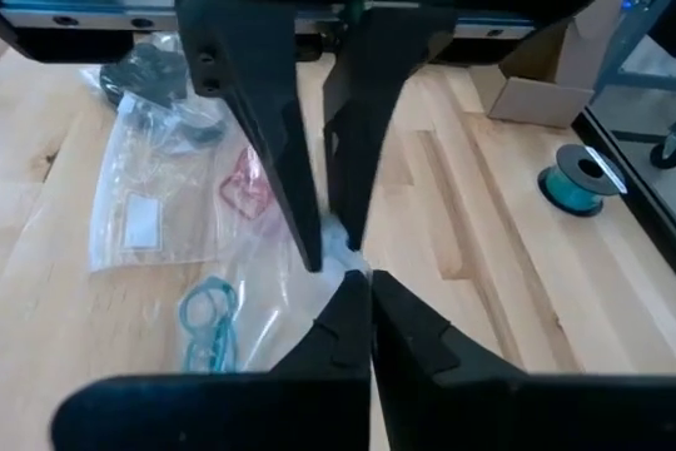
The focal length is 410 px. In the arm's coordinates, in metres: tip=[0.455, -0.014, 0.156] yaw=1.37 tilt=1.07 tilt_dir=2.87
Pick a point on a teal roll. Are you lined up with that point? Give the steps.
Teal roll: pixel (578, 179)
Going straight down, the gripper lands at: (316, 439)
Gap right in the picture ≈ 0.233 m
Gap up in the picture ≈ 0.218 m
Picture right, in the arm's axes = (cos(yaw), sin(yaw)) = (cos(1.37), sin(1.37)) = (0.199, 0.980)
Picture up, in the arm's axes = (-sin(yaw), cos(yaw)) = (-0.980, 0.199)
Move = gap right × picture right + gap up × picture up = 0.233 × (0.199, 0.980) + 0.218 × (-0.980, 0.199) = (-0.167, 0.272) m
New position = tip + move = (0.455, -0.014) + (-0.167, 0.272) = (0.288, 0.258) m
Length of the move = √((-0.167)² + 0.272²) = 0.319 m
Lined up (within 0.02 m)? 0.319 ≥ 0.02, so no
